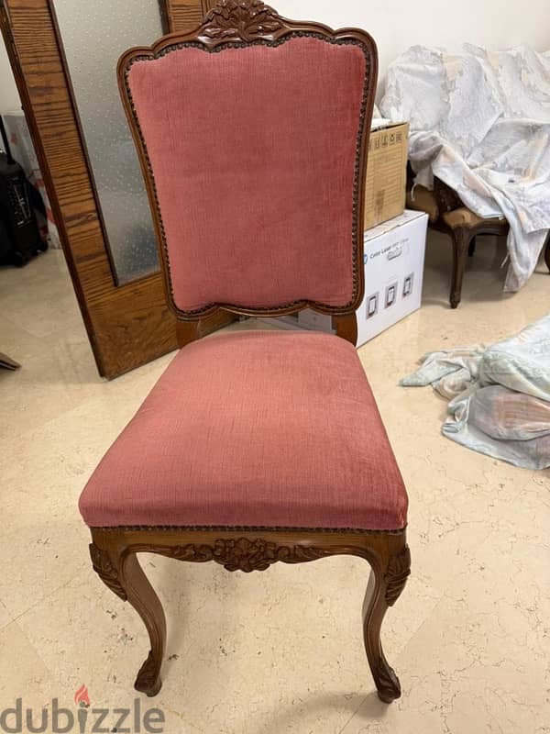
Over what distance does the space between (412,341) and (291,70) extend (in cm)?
133

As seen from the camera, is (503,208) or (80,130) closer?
(80,130)

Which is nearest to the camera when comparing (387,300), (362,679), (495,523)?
(362,679)

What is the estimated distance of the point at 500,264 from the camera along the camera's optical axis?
9.16 ft

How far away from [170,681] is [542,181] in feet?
7.82

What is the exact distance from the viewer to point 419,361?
6.52 feet

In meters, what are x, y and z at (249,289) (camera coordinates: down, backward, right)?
(-0.16, -1.13, -0.05)

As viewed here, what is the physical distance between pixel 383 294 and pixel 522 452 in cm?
84

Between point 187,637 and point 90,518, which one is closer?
point 90,518

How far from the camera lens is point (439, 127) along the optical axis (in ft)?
8.30

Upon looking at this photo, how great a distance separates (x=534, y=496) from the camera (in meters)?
1.39

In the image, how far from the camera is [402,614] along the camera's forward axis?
1132 mm

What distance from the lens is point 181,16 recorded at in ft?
5.91

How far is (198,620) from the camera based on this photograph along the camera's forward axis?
1148 mm

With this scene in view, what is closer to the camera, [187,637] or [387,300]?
[187,637]

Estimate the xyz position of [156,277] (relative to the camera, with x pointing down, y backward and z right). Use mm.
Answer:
(-324, -1985, -431)

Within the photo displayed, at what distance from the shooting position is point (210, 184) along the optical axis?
3.41 feet

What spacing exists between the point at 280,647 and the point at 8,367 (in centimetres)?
153

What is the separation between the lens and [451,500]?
1.39m

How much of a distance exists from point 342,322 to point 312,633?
637 millimetres

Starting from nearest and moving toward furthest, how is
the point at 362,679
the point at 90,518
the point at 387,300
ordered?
the point at 90,518 < the point at 362,679 < the point at 387,300

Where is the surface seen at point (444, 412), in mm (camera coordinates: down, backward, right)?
(141, -1706, 527)

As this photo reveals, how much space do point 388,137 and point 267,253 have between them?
4.17 ft
